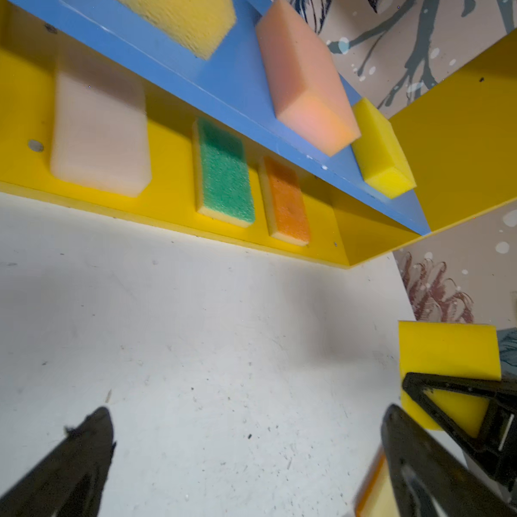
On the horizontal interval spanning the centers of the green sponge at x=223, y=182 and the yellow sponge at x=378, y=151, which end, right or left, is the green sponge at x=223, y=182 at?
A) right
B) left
B
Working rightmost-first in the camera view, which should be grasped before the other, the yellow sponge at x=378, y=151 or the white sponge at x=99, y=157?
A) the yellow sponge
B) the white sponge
A
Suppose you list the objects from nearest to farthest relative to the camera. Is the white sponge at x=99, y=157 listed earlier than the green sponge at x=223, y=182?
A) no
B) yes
B
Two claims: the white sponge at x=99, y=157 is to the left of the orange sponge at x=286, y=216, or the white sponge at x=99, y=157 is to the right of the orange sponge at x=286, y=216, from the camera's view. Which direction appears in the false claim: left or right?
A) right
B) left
A
